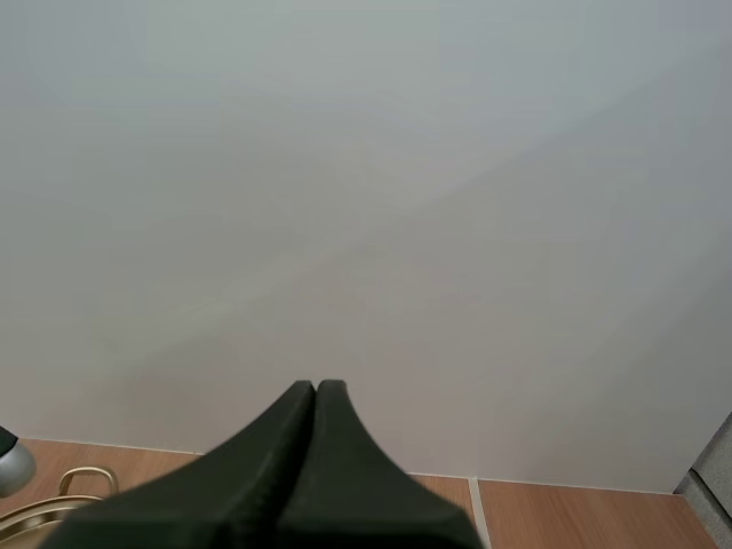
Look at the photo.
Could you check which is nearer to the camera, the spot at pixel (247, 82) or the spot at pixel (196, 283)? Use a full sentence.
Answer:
Of the spot at pixel (196, 283) and the spot at pixel (247, 82), the one nearer the lens is the spot at pixel (247, 82).
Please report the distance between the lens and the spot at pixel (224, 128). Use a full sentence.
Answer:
Seen from the camera, the spot at pixel (224, 128) lies at a depth of 13.6 in.
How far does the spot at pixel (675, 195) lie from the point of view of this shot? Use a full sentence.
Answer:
The distance from the camera to the spot at pixel (675, 195) is 14.1 in.
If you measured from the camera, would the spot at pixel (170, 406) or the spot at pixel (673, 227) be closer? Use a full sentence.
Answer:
Of the spot at pixel (170, 406) and the spot at pixel (673, 227), the one in front from the camera's view is the spot at pixel (673, 227).
